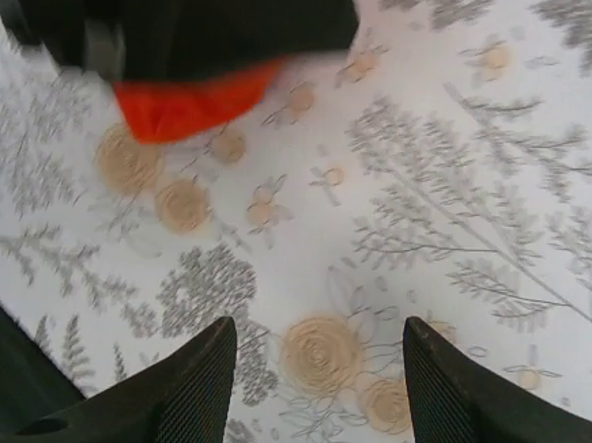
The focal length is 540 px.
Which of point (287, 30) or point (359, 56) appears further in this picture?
point (359, 56)

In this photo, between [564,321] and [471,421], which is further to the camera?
[564,321]

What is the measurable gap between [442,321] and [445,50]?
12.8 centimetres

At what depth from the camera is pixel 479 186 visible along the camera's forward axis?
9.69 inches

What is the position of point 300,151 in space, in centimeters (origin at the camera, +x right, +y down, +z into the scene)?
(0.2, -3.4, 27.0)

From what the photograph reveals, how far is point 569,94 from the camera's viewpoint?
239 millimetres

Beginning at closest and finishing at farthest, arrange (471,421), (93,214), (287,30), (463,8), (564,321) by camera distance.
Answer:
(471,421)
(287,30)
(564,321)
(463,8)
(93,214)

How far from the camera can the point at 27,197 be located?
0.309 meters

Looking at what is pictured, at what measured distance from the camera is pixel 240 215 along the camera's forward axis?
0.275 m

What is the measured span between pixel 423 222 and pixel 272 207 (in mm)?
75

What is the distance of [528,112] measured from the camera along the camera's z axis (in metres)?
0.243

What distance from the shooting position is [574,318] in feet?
0.758

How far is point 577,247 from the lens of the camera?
0.233 metres

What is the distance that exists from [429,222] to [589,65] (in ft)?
0.327

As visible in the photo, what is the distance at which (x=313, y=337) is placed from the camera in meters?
0.261

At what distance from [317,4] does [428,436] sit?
0.111 metres

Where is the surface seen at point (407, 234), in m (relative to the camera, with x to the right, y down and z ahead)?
(0.053, 0.006, 0.253)

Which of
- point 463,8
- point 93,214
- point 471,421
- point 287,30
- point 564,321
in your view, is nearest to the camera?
point 471,421

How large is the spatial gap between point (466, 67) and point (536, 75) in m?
0.032

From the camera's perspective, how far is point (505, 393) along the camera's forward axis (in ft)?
0.288

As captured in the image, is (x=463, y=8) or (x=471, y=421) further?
(x=463, y=8)

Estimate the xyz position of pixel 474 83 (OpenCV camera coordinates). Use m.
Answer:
(0.083, -0.064, 0.250)

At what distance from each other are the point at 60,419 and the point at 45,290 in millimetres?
246
